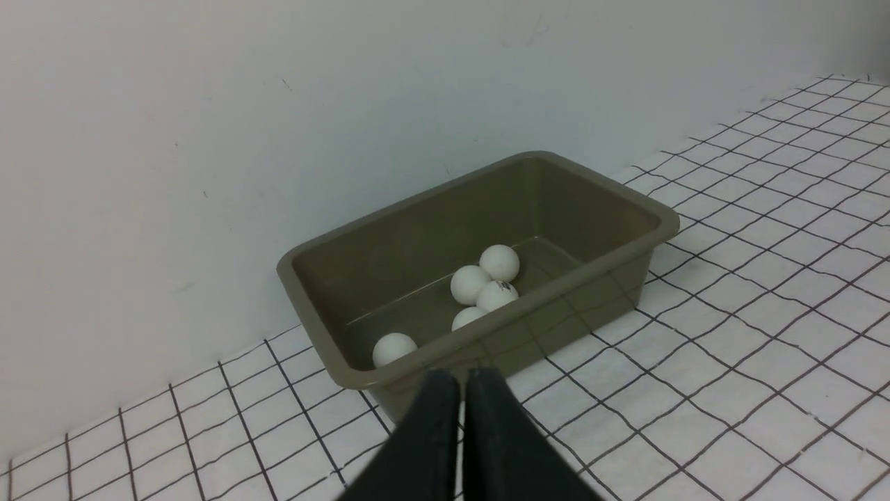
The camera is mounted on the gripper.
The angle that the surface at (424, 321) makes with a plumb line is 89°.
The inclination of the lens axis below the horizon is 32°.
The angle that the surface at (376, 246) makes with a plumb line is 9°.
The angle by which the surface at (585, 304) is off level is 76°.
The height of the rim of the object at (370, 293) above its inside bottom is 8.6 cm.
